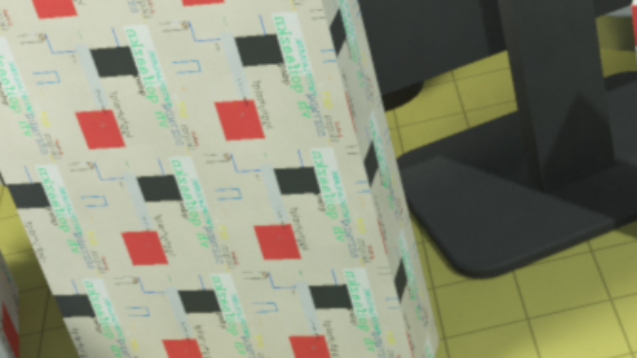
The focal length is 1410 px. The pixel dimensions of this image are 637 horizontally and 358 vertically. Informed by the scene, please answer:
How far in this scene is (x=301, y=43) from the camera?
703 millimetres

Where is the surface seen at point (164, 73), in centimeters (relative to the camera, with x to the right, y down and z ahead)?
(-7.9, -5.4, 73.4)

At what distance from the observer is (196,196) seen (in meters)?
0.776

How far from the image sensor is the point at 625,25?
1.075 metres

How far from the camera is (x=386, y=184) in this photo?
775mm

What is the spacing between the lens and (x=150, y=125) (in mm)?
756

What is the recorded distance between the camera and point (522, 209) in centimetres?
94.5

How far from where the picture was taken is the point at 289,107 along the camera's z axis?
727 millimetres

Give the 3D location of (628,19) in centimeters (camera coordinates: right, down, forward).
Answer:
(23.7, -12.3, 106.6)

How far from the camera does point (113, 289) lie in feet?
2.728

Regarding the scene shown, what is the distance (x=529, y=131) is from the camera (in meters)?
0.936
